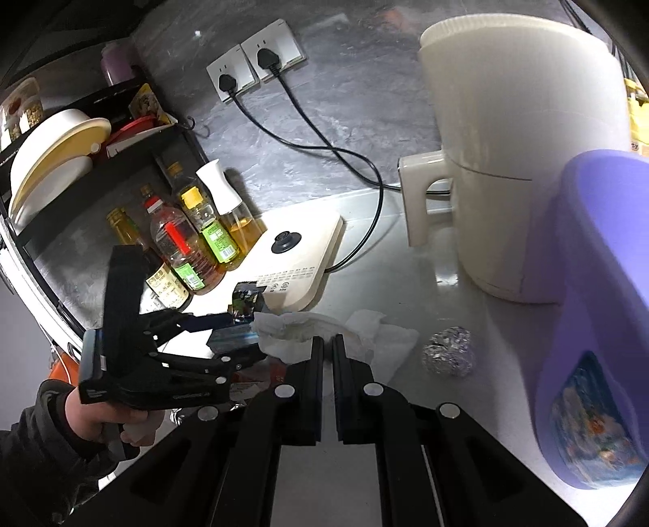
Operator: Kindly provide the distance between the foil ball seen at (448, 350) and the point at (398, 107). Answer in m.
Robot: About 0.336 metres.
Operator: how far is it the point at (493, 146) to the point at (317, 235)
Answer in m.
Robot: About 0.304 metres.
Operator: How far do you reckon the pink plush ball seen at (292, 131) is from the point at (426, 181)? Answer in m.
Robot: Pink plush ball not found.
